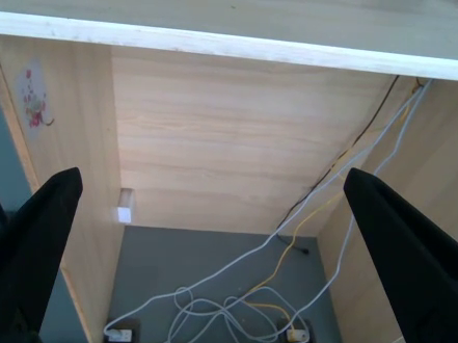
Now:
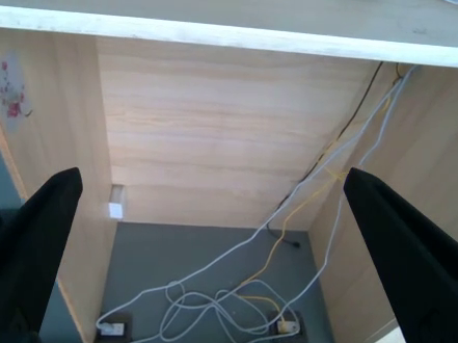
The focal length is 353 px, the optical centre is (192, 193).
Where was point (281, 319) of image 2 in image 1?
[291, 328]
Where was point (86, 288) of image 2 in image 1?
[96, 295]
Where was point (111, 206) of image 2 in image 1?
[120, 210]
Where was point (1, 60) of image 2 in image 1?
[26, 69]
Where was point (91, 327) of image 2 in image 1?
[99, 334]
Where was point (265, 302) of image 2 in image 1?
[274, 310]
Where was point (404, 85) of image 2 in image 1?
[424, 93]
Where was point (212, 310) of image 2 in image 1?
[221, 317]
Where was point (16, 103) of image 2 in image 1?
[38, 112]
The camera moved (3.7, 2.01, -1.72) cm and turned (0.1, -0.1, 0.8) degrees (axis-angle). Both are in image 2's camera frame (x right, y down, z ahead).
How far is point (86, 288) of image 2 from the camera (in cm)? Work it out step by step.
Same point in image 1: (96, 295)
Lens distortion: small
With the camera's turn undone = (96, 295) rotated by (-0.1, 0.1, -0.8) degrees = (98, 297)
Disparity in x = 98 - 86 = 12 px
Pixels from centre = 98 - 192 = -94 px
Depth = (focal length * move right - pixels from centre * move ahead) / disparity = (353 * 3.7 - (-94) * (-1.72)) / 12 = (1306.1 - 161.68) / 12 = 1144.42 / 12 = 95.4 cm
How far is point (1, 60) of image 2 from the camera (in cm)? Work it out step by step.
Same point in image 1: (26, 69)
Lens distortion: small
With the camera's turn undone = (26, 69) rotated by (-0.1, 0.1, -0.8) degrees = (25, 72)
Disparity in x = 25 - 1 = 24 px
Pixels from centre = 25 - 192 = -167 px
Depth = (focal length * move right - pixels from centre * move ahead) / disparity = (353 * 3.7 - (-167) * (-1.72)) / 24 = (1306.1 - 287.24) / 24 = 1018.86 / 24 = 42.5 cm
